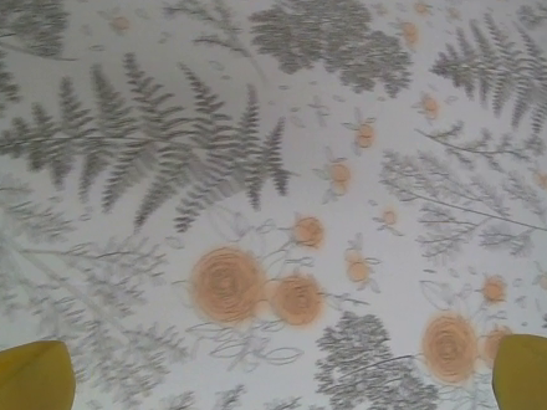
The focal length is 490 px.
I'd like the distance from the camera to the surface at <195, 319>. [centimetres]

About 25.2 cm

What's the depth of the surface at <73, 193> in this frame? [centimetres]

About 24.4 cm

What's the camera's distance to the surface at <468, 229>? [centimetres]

About 32.8 cm

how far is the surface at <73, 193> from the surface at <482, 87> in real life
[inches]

About 11.7 in

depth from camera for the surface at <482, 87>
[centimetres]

About 36.3 cm

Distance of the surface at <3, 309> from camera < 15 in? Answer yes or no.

Yes

